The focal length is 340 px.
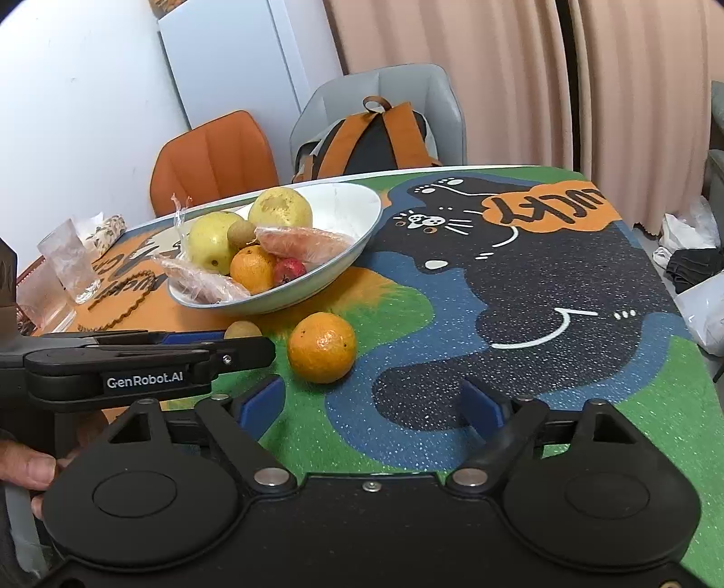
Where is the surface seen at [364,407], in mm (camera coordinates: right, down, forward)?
(-4, 59, 175)

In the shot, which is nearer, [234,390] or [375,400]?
[375,400]

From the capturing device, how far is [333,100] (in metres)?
0.794

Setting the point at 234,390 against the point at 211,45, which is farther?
the point at 211,45

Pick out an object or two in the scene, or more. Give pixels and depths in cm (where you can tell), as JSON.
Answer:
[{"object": "colourful cat-print mat", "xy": [521, 290], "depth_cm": 21.7}, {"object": "orange", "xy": [322, 347], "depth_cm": 17.4}, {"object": "brown fruit", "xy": [242, 329]}]

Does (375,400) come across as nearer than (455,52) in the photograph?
Yes

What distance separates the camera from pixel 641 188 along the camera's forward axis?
3.902 feet

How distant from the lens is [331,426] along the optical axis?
169mm

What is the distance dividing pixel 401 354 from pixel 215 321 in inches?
6.57

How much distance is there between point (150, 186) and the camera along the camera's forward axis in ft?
3.164

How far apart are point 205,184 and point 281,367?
3.580 feet

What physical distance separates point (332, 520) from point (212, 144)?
4.108 feet

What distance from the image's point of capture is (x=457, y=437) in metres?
0.149

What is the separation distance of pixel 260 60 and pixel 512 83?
3.270ft

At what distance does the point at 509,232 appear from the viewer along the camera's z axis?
277 millimetres

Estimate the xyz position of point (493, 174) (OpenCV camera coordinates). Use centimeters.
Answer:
(15.3, -15.6, 38.7)

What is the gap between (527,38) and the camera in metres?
0.958

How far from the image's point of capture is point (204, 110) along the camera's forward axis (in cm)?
101.9
